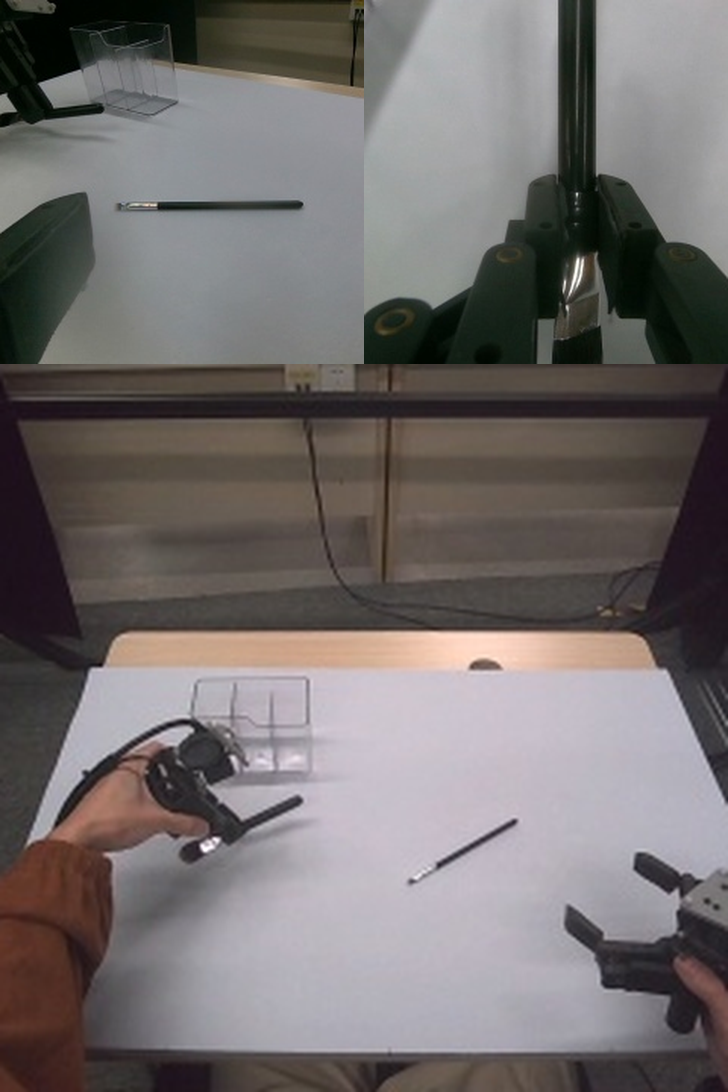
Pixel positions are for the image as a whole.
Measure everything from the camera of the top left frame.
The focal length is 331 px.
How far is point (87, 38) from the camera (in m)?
0.411
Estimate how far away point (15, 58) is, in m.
0.361
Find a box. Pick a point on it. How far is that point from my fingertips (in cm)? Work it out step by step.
Where the fingertips would meet: pixel (248, 200), depth ≈ 11.2 cm
Box: pixel (125, 64), depth ≈ 39.7 cm
Ahead = object depth - fingertip depth = 39.7 - 11.2 = 28.5 cm
Right of the fingertips ≈ -12.6 cm
Down from the fingertips ≈ -14.8 cm
Straight-line distance = √(ahead² + right² + down²) = √(28.5² + (-12.6)² + (-14.8)²) = 34.5 cm
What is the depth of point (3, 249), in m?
0.061
